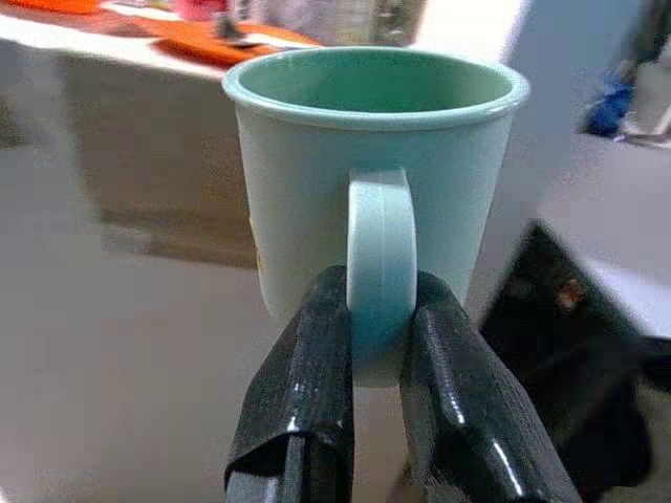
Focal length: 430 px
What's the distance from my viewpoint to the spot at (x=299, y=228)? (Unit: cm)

11.0 cm.

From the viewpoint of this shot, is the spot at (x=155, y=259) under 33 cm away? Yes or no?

No.

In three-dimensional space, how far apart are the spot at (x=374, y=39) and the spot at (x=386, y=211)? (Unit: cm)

61.7 cm.

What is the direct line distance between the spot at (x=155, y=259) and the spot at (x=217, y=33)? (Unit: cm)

22.4 cm.

